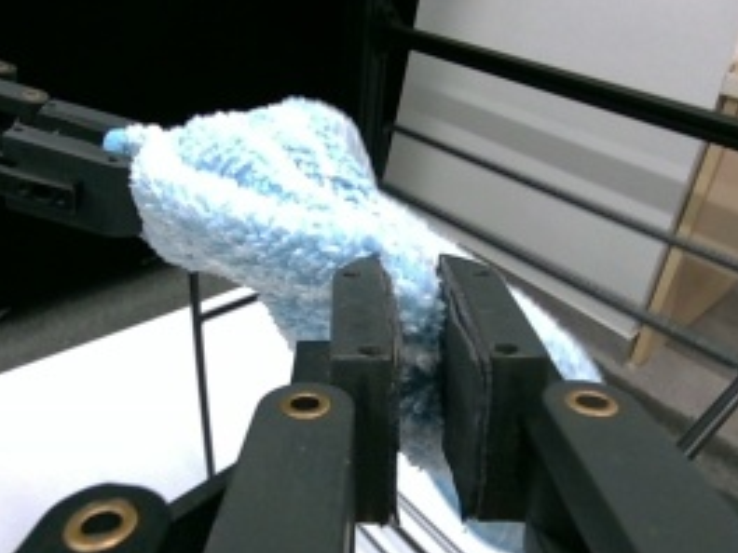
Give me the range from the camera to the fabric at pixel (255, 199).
Maybe 0.141m.
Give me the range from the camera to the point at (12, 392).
Maybe 0.482m.
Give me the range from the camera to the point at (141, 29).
Maybe 1.250m.
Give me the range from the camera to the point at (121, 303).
Maybe 1.613m.
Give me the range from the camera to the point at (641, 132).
Maybe 1.306m.
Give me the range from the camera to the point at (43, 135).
Maybe 0.164m.
